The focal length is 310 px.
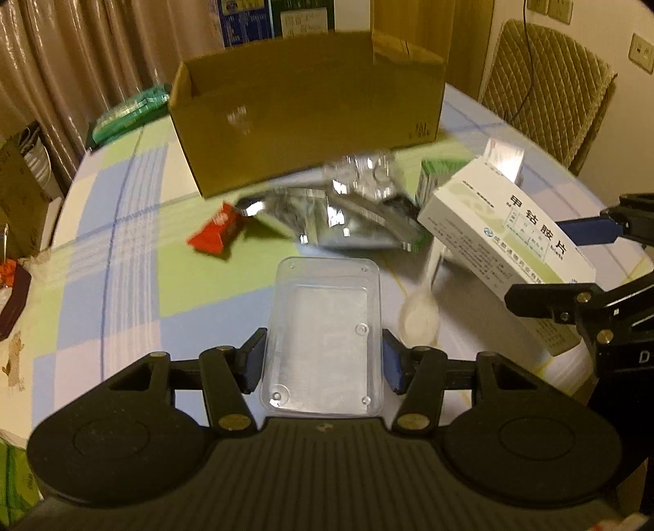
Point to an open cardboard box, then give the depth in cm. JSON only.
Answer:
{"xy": [307, 110], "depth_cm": 29.9}

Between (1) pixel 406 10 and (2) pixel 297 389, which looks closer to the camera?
(2) pixel 297 389

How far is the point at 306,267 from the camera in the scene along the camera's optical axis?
15.4 cm

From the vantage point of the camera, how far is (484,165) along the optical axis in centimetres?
17.9

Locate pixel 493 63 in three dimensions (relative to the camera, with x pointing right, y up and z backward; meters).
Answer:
(0.552, 0.653, -0.733)

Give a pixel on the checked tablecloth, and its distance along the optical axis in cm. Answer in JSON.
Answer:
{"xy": [123, 262], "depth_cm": 29.4}

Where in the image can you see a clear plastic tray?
(327, 327)

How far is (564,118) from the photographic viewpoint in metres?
0.581

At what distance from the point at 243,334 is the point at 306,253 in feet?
0.321

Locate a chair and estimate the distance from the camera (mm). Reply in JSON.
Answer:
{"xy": [544, 90], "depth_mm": 605}

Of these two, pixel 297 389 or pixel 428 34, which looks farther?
pixel 428 34

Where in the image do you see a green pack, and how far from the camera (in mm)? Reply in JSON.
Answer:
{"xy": [127, 114], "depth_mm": 454}

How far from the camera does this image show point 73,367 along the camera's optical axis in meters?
0.216

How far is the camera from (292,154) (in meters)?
0.339

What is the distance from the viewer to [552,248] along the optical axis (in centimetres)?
15.3

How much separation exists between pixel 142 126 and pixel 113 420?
631mm

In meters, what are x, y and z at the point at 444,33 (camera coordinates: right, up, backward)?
(0.380, 0.727, -0.711)

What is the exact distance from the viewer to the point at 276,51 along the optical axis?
39.8 centimetres

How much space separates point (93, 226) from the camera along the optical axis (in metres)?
0.331

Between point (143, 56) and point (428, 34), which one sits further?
point (143, 56)

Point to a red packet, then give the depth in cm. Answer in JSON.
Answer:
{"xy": [215, 237], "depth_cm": 28.2}

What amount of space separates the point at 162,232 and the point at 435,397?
338 millimetres

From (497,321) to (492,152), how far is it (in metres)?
0.159
